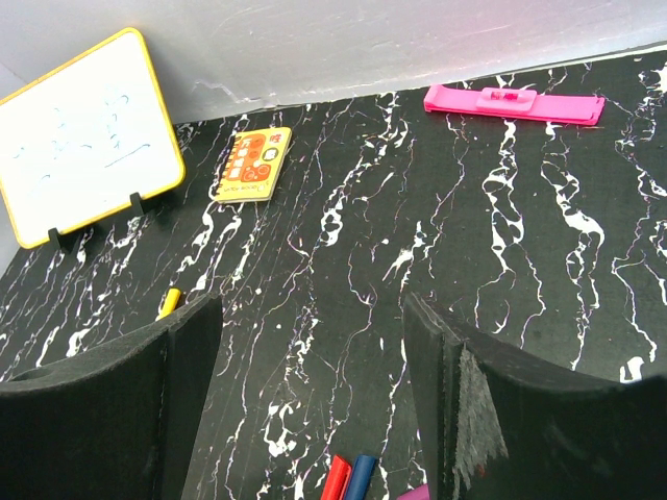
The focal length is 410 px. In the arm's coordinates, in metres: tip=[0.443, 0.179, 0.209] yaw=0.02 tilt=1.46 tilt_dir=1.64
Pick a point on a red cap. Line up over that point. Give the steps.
Red cap: pixel (341, 471)
Going straight down, the gripper lands at: (431, 405)
Error right in the picture ≈ -0.069 m
Error up in the picture ≈ -0.040 m
Picture right, in the arm's axes = (cos(yaw), sin(yaw)) = (cos(0.02), sin(0.02)) = (1.000, 0.020)
Picture up, in the arm's axes = (-sin(yaw), cos(yaw)) = (-0.020, 1.000)
Move = error right × picture right + error up × picture up = -0.069 × (1.000, 0.020) + (-0.040) × (-0.020, 1.000) = (-0.068, -0.041) m
Target = tip + move = (0.443, 0.179) + (-0.068, -0.041) = (0.375, 0.138) m
Length of the move = √((-0.068)² + (-0.041)²) = 0.079 m
Lined up to begin with (within 0.02 m)? 0.079 ≥ 0.02, so no
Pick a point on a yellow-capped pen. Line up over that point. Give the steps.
Yellow-capped pen: pixel (174, 294)
Going straight down, the gripper lands at: (431, 405)
Error right in the picture ≈ -0.258 m
Error up in the picture ≈ 0.140 m
Picture right, in the arm's axes = (cos(yaw), sin(yaw)) = (cos(0.02), sin(0.02)) = (1.000, 0.020)
Picture up, in the arm's axes = (-sin(yaw), cos(yaw)) = (-0.020, 1.000)
Move = error right × picture right + error up × picture up = -0.258 × (1.000, 0.020) + 0.140 × (-0.020, 1.000) = (-0.261, 0.135) m
Target = tip + move = (0.443, 0.179) + (-0.261, 0.135) = (0.182, 0.314) m
Length of the move = √((-0.261)² + 0.135²) = 0.294 m
Lined up to begin with (within 0.02 m)? 0.294 ≥ 0.02, so no
